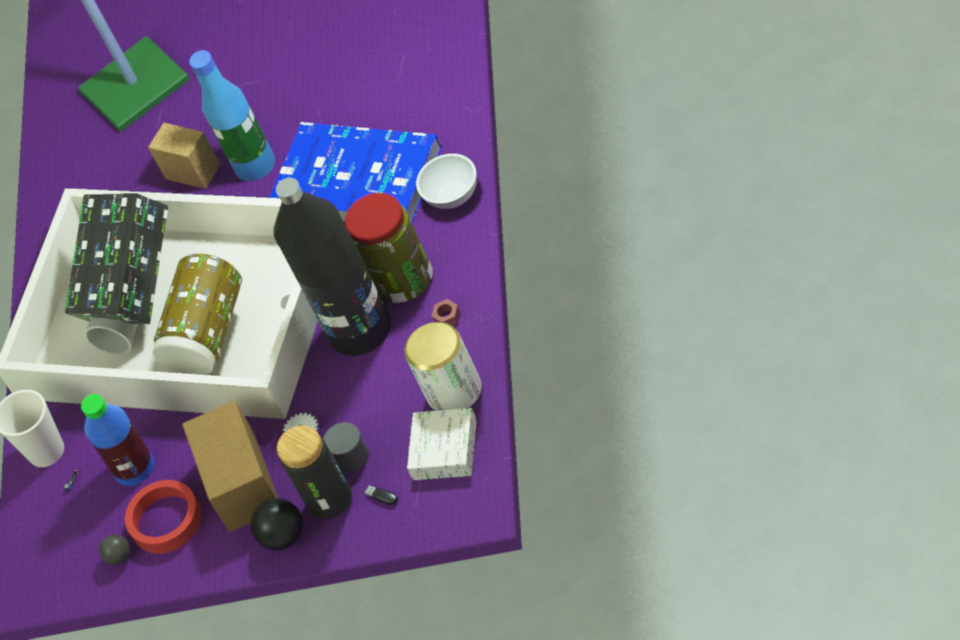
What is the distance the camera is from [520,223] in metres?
5.359

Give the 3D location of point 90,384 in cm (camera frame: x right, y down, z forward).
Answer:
(-51.7, 8.6, 414.9)

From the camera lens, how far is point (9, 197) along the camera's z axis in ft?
18.741

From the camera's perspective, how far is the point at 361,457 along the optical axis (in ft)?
13.143

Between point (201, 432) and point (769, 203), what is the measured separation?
60.10 inches

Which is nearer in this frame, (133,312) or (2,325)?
(133,312)

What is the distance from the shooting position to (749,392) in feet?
16.508

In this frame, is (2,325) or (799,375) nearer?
(799,375)

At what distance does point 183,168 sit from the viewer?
4342 mm

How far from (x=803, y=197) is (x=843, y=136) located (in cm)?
13.8

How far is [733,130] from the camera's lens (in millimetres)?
5353

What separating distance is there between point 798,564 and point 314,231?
1.233 meters

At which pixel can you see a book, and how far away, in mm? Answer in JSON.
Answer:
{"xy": [358, 164], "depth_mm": 4278}

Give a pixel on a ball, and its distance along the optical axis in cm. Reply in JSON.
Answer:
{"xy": [276, 524], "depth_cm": 392.5}

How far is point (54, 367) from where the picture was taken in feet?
13.618

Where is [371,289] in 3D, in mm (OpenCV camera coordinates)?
(-141, -40, 4067)

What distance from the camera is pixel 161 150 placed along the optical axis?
4327 millimetres

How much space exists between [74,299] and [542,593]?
1073mm

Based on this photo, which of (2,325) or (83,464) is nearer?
(83,464)
